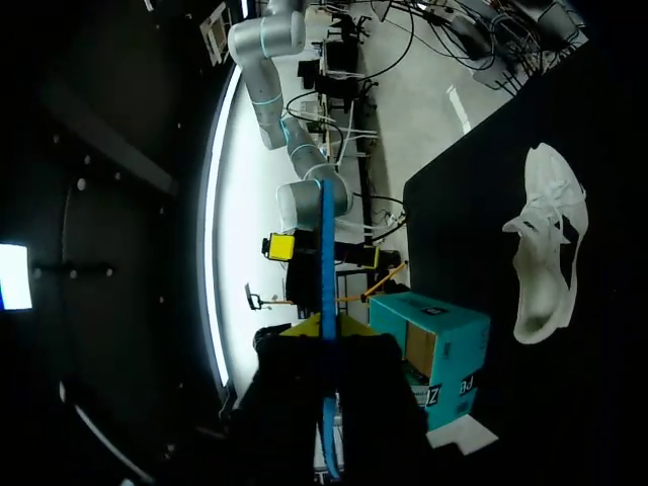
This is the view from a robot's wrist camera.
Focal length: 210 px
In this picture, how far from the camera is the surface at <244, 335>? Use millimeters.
2918
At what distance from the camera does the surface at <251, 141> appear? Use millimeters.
3263
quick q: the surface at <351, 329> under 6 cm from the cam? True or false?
False
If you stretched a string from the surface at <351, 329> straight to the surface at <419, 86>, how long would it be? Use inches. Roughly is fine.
92
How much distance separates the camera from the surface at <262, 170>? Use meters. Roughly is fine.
3.24
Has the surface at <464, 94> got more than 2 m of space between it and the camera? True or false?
False
